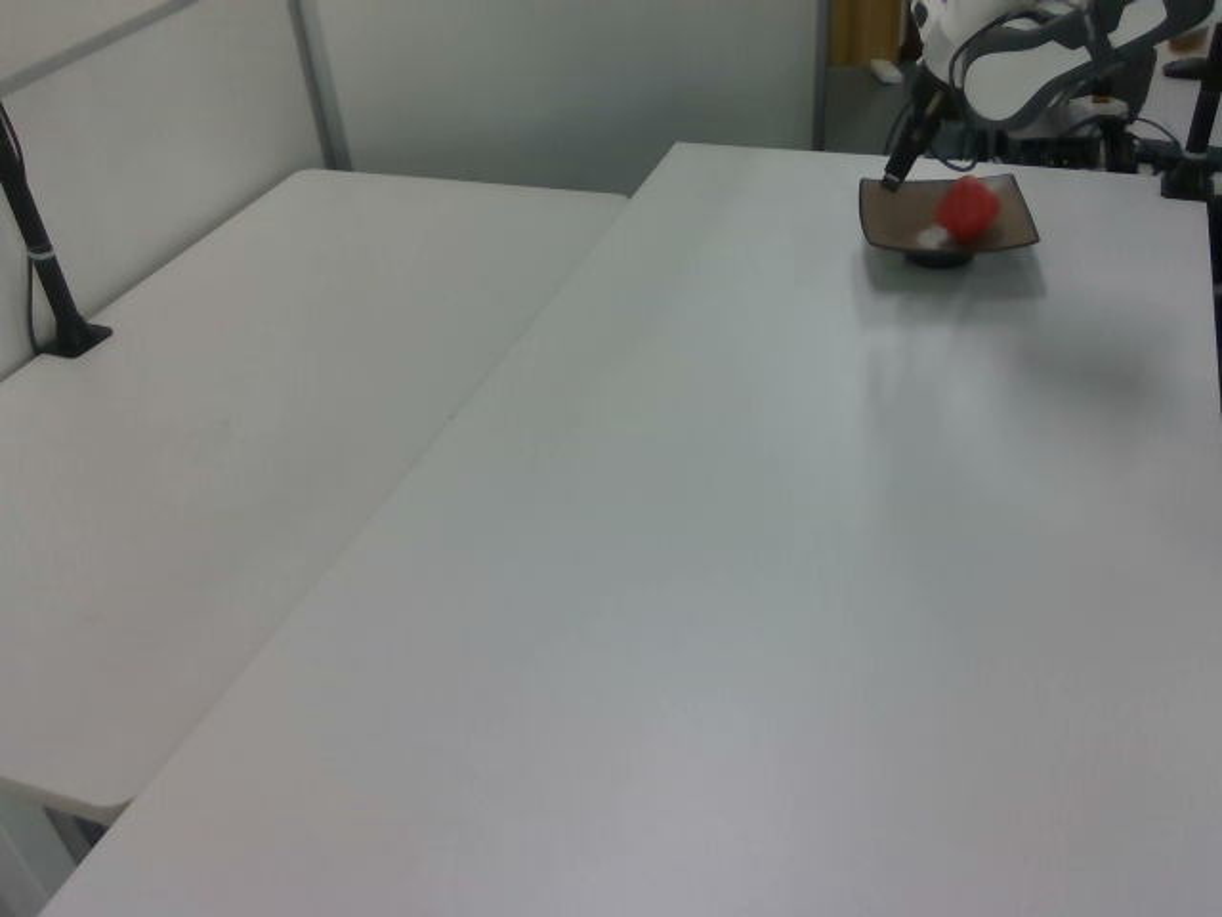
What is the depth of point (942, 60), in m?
1.27
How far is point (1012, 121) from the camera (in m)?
1.15
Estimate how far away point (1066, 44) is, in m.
1.08
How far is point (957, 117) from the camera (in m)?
1.34
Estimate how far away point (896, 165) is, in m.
1.38
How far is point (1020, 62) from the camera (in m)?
1.11
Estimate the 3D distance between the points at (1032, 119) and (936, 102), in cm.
19.0
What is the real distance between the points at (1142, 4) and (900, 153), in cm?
36.6
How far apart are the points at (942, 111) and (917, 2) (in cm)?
12.3
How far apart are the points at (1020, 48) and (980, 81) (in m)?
0.05
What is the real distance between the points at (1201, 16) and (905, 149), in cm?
38.8
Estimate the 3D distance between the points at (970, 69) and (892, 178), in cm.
26.0
